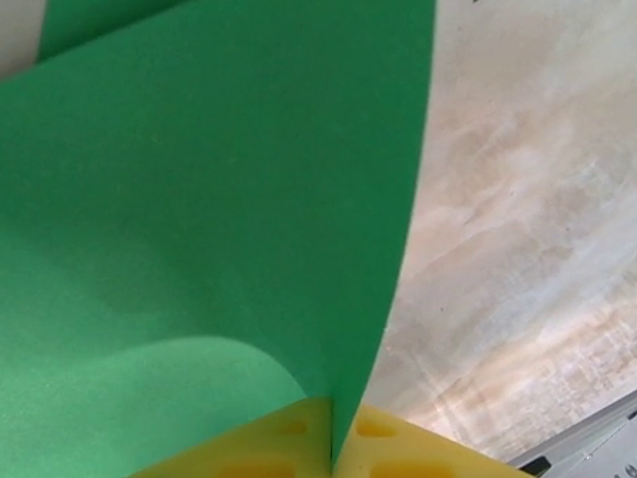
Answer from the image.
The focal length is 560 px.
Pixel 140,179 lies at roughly 6.8 centimeters from the camera.
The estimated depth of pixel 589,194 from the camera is 14.2 centimeters.
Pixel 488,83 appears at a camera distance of 9.0 centimeters.
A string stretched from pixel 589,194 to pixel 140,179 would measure 11.7 centimeters.
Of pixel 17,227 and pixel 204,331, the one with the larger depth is pixel 204,331.
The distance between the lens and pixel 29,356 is 8.2 centimeters.
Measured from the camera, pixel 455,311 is 15.2 centimeters away.
